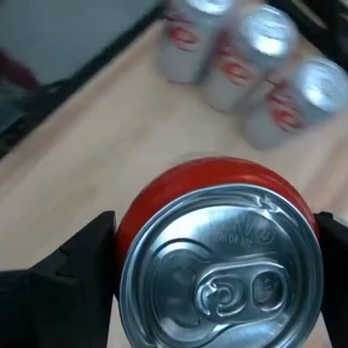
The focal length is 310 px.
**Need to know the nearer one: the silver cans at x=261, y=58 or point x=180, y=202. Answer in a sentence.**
Between the silver cans at x=261, y=58 and point x=180, y=202, the one closer to the camera is point x=180, y=202.

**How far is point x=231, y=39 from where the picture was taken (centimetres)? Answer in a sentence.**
In camera coordinates, point x=231, y=39 has a depth of 30 cm.

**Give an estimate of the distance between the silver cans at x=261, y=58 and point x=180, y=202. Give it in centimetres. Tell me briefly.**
Straight-line distance, the silver cans at x=261, y=58 to point x=180, y=202: 26 cm.

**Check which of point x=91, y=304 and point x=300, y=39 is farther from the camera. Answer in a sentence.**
Comparing point x=300, y=39 and point x=91, y=304, the more distant object is point x=300, y=39.

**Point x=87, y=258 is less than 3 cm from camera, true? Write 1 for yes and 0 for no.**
0

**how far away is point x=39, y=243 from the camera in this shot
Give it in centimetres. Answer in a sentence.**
Point x=39, y=243 sits 32 cm from the camera.

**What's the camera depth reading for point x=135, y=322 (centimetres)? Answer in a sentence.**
The depth of point x=135, y=322 is 8 cm.

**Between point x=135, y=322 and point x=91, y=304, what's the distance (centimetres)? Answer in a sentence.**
The estimated distance from point x=91, y=304 to point x=135, y=322 is 3 cm.

